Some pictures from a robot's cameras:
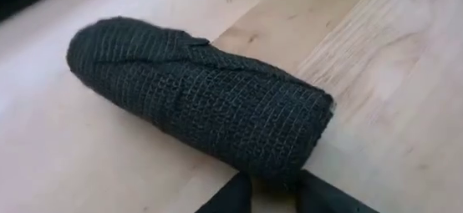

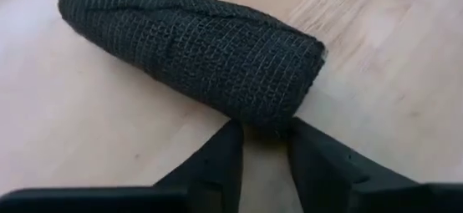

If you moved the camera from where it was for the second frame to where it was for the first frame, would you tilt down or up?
up
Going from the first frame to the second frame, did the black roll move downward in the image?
no
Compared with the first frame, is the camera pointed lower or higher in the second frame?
lower
